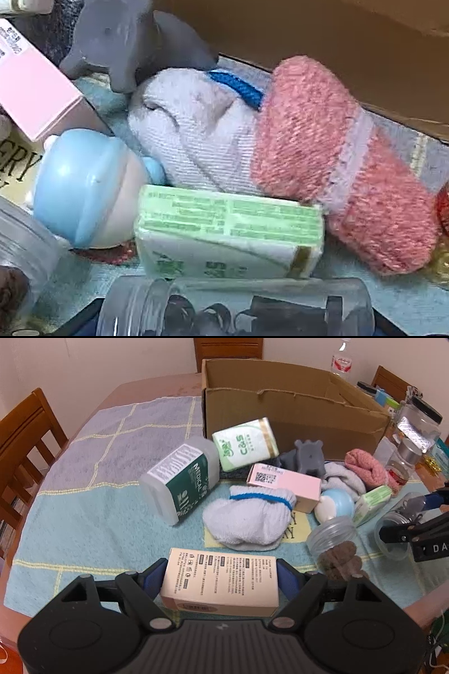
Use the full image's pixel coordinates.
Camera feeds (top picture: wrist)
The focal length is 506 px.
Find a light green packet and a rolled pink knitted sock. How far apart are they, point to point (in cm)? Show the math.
Light green packet: at (229, 229), depth ≈ 16.8 cm
Rolled pink knitted sock: at (340, 165), depth ≈ 17.3 cm
Difference in the image plane ≈ 4.4 cm
Depth difference = 17.3 − 16.8 = 0.5 cm
Distance = √(difference in the image plane² + depth difference²) = √(4.4² + 0.5²) = 4.4 cm
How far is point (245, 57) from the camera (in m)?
0.266
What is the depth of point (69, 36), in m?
0.231
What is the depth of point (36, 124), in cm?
19.4
